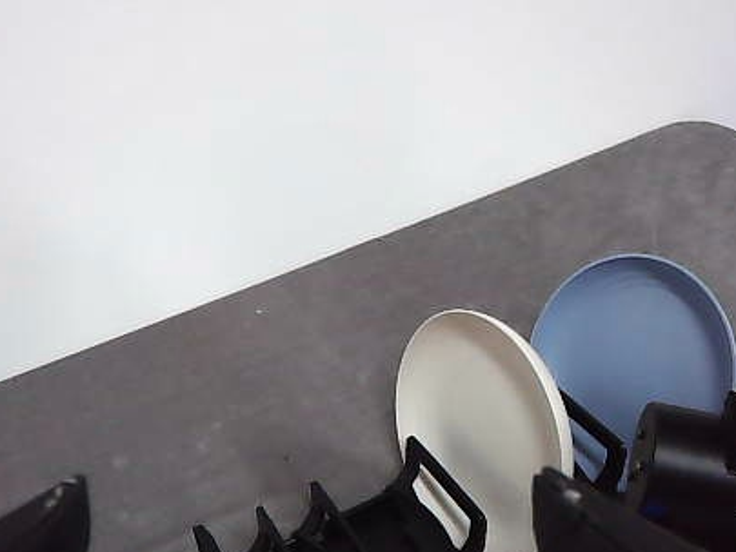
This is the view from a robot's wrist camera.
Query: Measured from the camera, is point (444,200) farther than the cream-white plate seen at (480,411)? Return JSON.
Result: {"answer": true}
